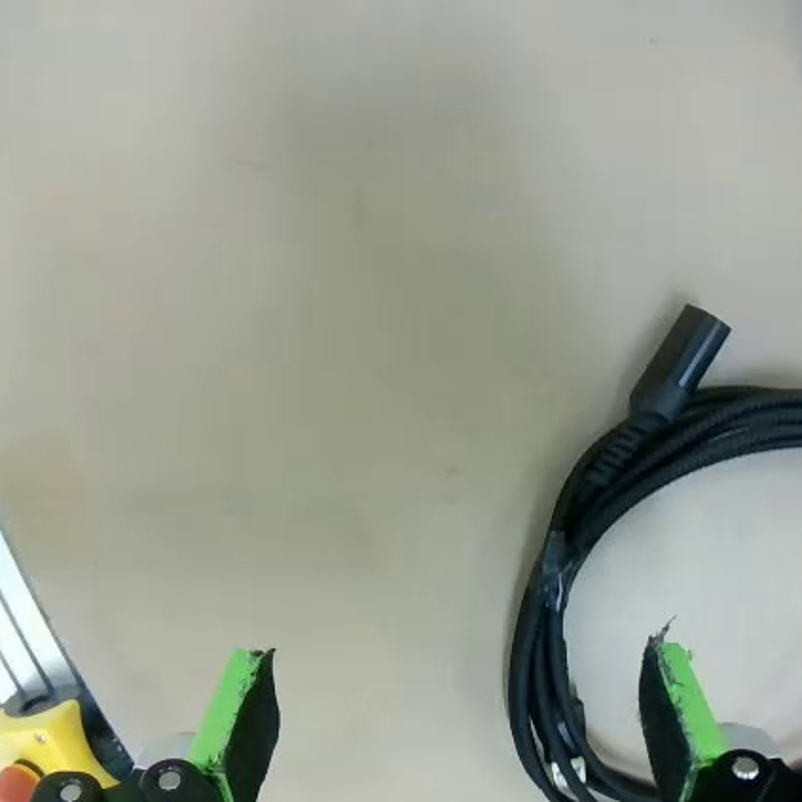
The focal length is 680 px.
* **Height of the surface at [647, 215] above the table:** 0 centimeters
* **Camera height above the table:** 19 centimeters
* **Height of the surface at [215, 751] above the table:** 11 centimeters
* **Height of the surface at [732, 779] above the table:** 12 centimeters
